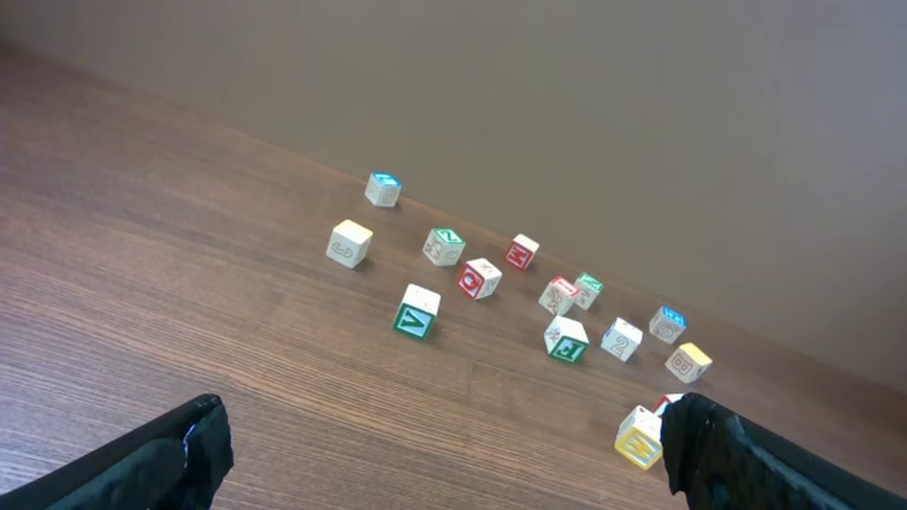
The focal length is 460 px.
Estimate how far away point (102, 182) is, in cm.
39.9
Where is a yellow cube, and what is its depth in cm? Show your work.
Pixel: (638, 444)
Endpoints: (628, 458), (657, 417)
Size in the image = sqrt((657 - 628)^2 + (458 - 417)^2) = 50 px
Actual size: about 4.1 cm
Distance = focal length * actual size / size in the image = 460 * 4.1 / 50 = 37.7 cm
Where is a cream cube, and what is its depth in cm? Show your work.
Pixel: (350, 235)
Endpoints: (339, 261), (358, 224)
Size in the image = sqrt((358 - 339)^2 + (261 - 224)^2) = 42 px
Actual size: about 3.9 cm
Distance = focal length * actual size / size in the image = 460 * 3.9 / 42 = 42.7 cm
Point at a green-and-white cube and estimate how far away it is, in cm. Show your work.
Pixel: (564, 333)
Endpoints: (544, 333), (587, 345)
Size in the image = sqrt((587 - 544)^2 + (345 - 333)^2) = 45 px
Actual size: about 4.1 cm
Distance = focal length * actual size / size in the image = 460 * 4.1 / 45 = 41.9 cm
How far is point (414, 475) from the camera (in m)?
0.28
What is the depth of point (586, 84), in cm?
54.8
